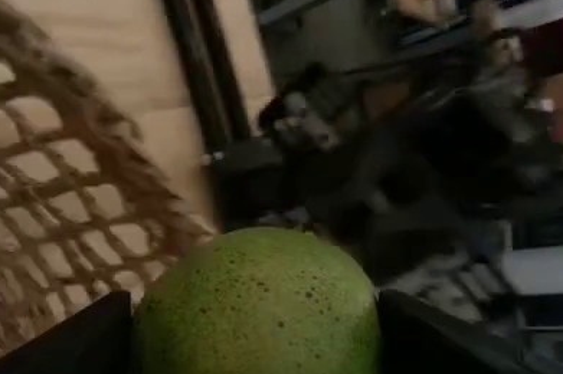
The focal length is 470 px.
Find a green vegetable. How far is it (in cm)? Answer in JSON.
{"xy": [257, 345], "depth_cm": 8.4}
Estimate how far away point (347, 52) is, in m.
3.042
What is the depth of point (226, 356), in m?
0.085
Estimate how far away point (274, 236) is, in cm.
10.3
